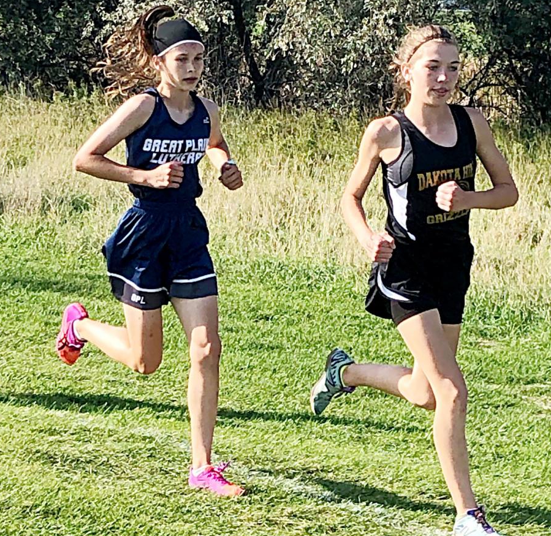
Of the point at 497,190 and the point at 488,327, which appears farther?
the point at 488,327

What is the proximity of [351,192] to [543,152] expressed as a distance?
11139mm

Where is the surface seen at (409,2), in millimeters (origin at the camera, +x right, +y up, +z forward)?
(1948, 3868, 16721)

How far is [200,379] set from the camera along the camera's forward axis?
4.80 m

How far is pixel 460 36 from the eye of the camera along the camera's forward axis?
18517 mm

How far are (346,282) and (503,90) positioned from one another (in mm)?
11370

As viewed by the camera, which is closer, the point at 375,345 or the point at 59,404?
the point at 59,404

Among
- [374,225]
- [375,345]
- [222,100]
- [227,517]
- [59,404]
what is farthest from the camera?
[222,100]

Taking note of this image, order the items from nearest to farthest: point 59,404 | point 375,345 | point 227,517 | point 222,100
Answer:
point 227,517 < point 59,404 < point 375,345 < point 222,100

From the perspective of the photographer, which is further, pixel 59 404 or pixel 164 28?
pixel 59 404

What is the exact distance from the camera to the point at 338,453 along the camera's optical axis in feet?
18.2

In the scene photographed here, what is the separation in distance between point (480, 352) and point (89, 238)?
4.59 metres

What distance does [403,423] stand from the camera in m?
6.27

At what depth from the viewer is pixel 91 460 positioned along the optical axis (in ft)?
16.6

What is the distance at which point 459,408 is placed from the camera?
4.33 meters

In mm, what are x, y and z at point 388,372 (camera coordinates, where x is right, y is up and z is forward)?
(513, -474, 5177)

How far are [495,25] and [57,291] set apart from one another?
10.9 metres

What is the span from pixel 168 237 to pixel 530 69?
1596cm

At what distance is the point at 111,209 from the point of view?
481 inches

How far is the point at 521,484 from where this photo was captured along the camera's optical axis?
528 centimetres

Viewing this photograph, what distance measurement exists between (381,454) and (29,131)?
1209 centimetres

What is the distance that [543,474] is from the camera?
5471 mm

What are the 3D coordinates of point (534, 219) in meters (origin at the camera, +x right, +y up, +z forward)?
(2.53, 0.47, 11.20)
